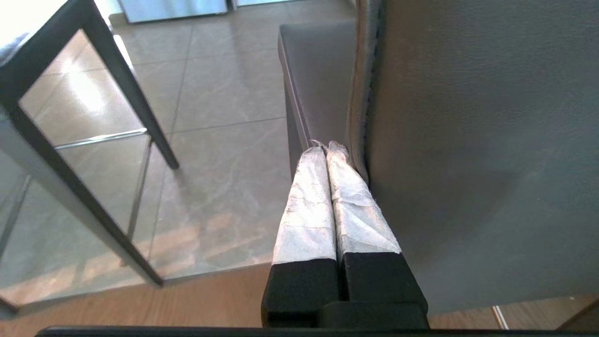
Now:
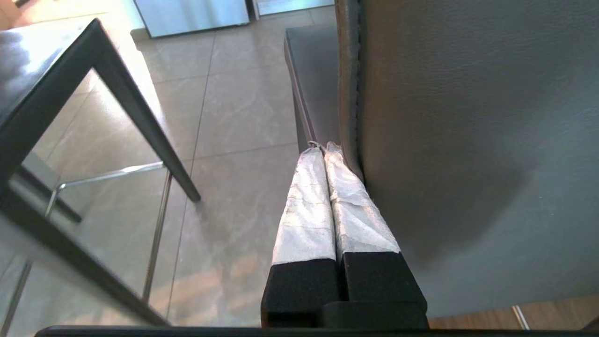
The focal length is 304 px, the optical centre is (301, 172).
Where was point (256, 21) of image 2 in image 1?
[234, 11]
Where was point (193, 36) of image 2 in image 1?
[171, 23]
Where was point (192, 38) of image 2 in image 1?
[171, 24]
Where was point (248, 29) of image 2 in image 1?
[226, 18]
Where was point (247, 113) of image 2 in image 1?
[224, 94]
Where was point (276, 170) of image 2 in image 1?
[251, 142]
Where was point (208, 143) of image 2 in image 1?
[186, 119]
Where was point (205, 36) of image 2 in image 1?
[183, 23]
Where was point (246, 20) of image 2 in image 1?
[224, 10]
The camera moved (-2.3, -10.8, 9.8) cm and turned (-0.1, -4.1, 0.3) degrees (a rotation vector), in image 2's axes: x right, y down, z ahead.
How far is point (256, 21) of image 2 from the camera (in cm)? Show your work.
In image 1: (234, 11)
Lens distortion: small
With the camera's turn undone = (234, 11) rotated by (0.1, 4.1, -0.3) degrees = (256, 13)
Parallax in y = 13 - 21 = -8 px, too small to triangulate
Depth ~ 201.5 cm
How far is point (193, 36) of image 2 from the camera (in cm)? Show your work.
In image 1: (171, 23)
Lens distortion: small
With the camera's turn undone = (171, 23) rotated by (0.1, 4.1, -0.3) degrees = (195, 27)
Parallax in y = 27 - 36 = -9 px, too small to triangulate
Depth ~ 194.3 cm
